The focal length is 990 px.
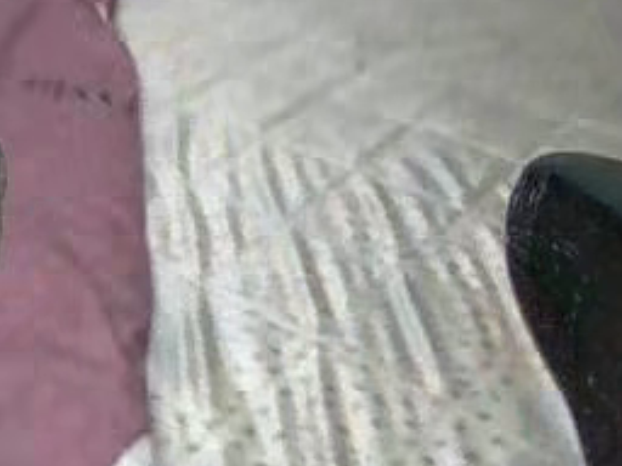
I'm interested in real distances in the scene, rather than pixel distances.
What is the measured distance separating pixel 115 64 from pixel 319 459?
1.478ft

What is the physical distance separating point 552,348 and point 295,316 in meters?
0.561

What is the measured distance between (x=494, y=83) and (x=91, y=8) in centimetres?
39.7

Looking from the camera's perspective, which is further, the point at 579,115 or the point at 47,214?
the point at 579,115

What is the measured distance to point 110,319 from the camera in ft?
1.923

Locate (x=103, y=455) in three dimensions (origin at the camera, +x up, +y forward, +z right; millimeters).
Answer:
(-112, 512, -107)

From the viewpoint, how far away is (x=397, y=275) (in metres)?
0.703

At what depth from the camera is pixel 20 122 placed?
2.543 ft

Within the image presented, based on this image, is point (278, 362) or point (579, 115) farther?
point (579, 115)

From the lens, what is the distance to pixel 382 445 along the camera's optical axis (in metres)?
0.580

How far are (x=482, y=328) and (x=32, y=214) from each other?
1.012ft

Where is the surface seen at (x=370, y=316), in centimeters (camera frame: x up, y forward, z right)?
(-5.3, 66.6, 3.7)

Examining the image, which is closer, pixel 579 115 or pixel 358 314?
pixel 358 314

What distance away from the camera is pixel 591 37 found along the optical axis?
103.8 cm

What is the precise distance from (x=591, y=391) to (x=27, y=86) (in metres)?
0.791

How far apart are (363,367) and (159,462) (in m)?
0.142

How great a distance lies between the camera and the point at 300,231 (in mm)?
734

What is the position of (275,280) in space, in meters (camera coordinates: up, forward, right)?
(-0.031, 0.689, -0.026)

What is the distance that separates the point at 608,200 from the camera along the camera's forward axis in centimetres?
8.9

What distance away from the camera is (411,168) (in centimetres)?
81.0

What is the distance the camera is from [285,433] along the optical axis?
0.582 metres
